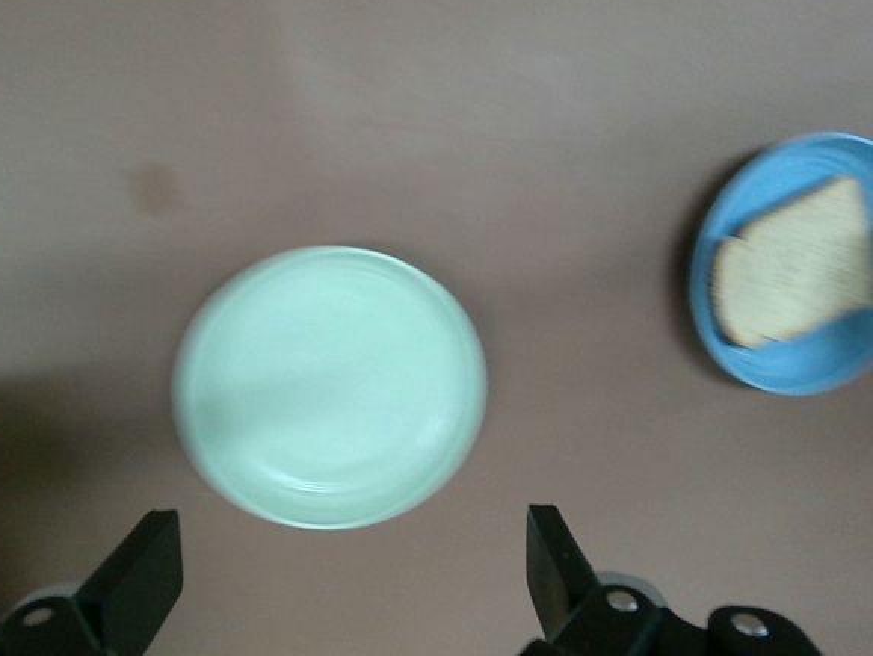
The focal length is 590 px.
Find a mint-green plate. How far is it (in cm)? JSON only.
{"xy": [331, 375], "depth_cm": 40.7}
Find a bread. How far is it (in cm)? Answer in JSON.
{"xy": [793, 271], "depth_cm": 44.1}
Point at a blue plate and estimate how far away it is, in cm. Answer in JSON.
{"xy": [828, 357], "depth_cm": 46.6}
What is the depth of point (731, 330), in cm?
44.2
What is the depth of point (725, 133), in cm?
43.0
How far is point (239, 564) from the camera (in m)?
0.431
